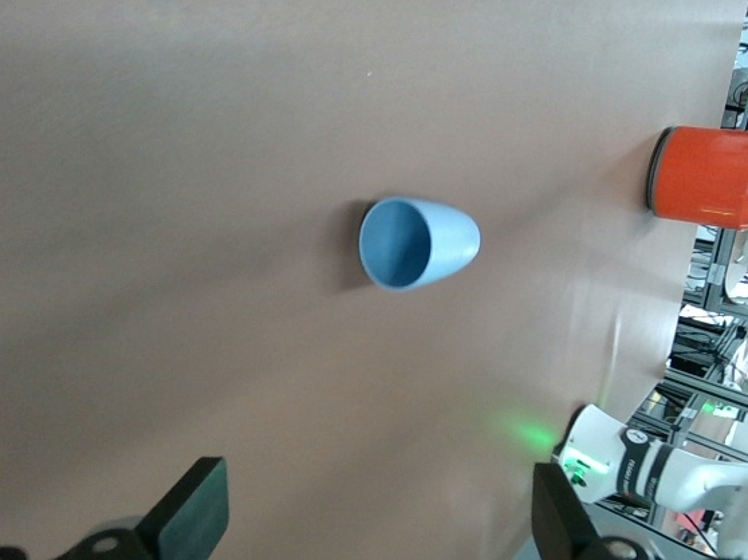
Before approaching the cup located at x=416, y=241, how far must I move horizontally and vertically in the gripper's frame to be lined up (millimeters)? 13 millimeters right and 83 millimeters up
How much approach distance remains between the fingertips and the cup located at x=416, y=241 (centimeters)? 31.5 centimeters
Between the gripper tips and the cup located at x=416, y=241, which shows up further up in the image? the cup located at x=416, y=241
